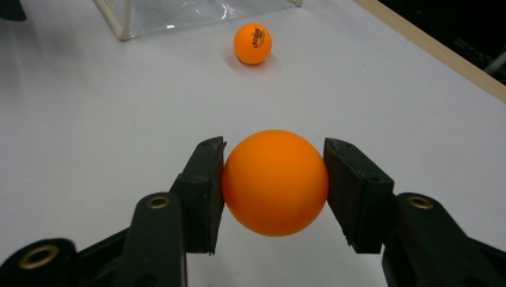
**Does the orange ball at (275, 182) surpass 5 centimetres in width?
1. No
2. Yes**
1. No

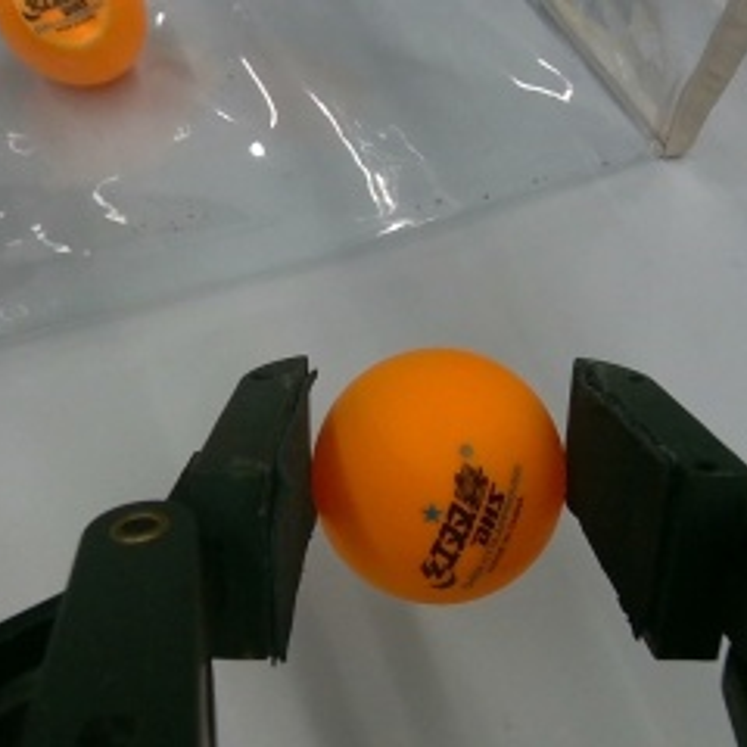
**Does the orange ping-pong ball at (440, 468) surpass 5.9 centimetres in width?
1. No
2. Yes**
1. No

